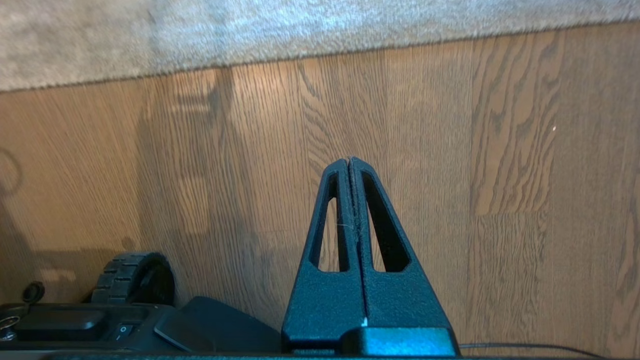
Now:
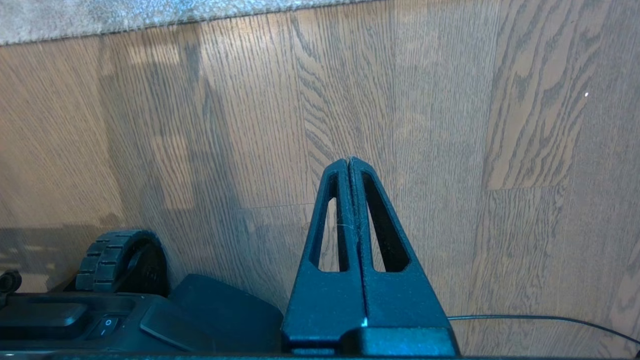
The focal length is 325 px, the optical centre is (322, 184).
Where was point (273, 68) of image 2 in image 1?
[282, 106]
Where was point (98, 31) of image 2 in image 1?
[135, 74]
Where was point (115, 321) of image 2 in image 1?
[129, 328]
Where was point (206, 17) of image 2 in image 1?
[226, 64]
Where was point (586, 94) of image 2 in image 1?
[554, 128]
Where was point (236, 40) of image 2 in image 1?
[251, 82]
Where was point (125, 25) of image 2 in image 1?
[159, 70]
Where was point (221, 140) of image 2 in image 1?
[234, 168]
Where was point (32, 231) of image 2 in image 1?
[50, 255]
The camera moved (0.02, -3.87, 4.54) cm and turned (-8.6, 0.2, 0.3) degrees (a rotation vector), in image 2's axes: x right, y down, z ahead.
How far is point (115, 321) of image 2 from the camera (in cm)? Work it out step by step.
Same point in image 1: (129, 328)
Lens distortion: small
With the camera's turn undone = (129, 328) rotated by (8.6, -0.2, -0.3) degrees = (138, 274)
Disparity in y = 274 − 321 = -47 px
Pixels from centre = 274 − 184 = 90 px
Depth = (focal length × move down − pixels from centre × move ahead) / disparity = (325 × (-3.87) − 90 × 4.54) / (-47) = (-1257.75 − 408.6) / (-47) = -1666.35 / (-47) = 35.5 cm
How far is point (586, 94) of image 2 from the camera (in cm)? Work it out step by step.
Same point in image 1: (554, 128)
Lens distortion: small
With the camera's turn undone = (554, 128) rotated by (8.6, -0.2, -0.3) degrees = (561, 75)
Disparity in x = 561 − 586 = -25 px
Pixels from centre = 561 − 322 = 239 px
Depth = (focal length × move right − pixels from centre × move ahead) / disparity = (325 × 0.02 − 239 × 4.54) / (-25) = (6.5 − 1085.06) / (-25) = -1078.56 / (-25) = 43.1 cm
